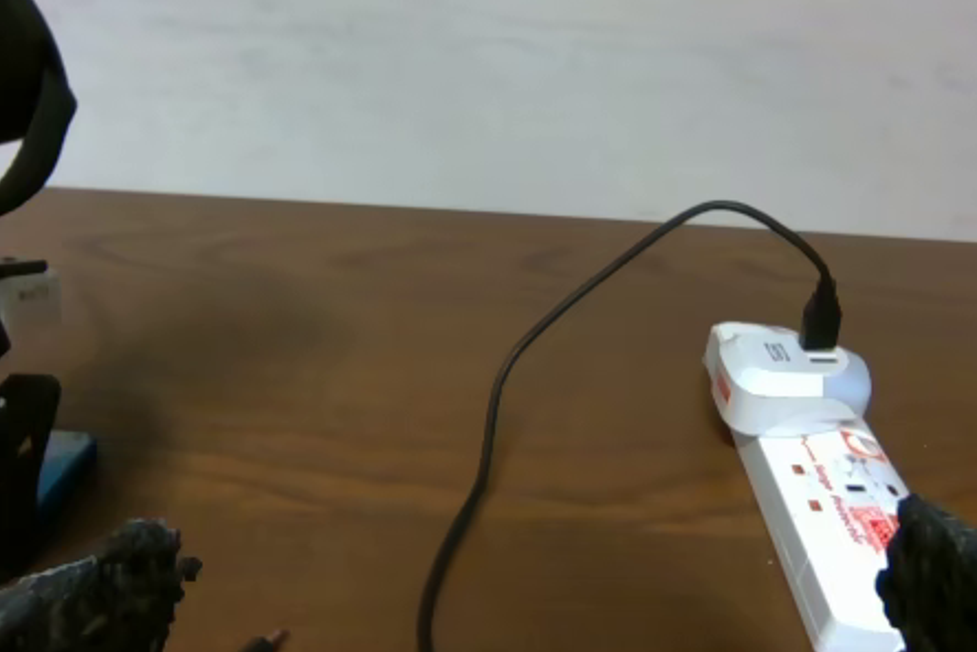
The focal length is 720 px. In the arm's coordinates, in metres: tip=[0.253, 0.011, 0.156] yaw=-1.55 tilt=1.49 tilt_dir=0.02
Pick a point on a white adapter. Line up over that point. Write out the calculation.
White adapter: pixel (791, 393)
Going straight down, the gripper lands: below the image
Gap right in the image ~ 0.135 m
Gap up in the image ~ 0.216 m
Image right, in the arm's axes = (cos(yaw), sin(yaw)) = (cos(-1.55), sin(-1.55)) = (0.021, -1.000)
Image up, in the arm's axes = (-sin(yaw), cos(yaw)) = (1.000, 0.021)
Move = gap right * image right + gap up * image up = 0.135 * (0.021, -1.000) + 0.216 * (1.000, 0.021) = (0.219, -0.130) m
New position = tip + move = (0.253, 0.011) + (0.219, -0.130) = (0.472, -0.119) m
Distance to move = sqrt(0.219**2 + (-0.130)**2) = 0.255 m
Lined up to begin with (within 0.02 m)? 0.255 >= 0.02, so no
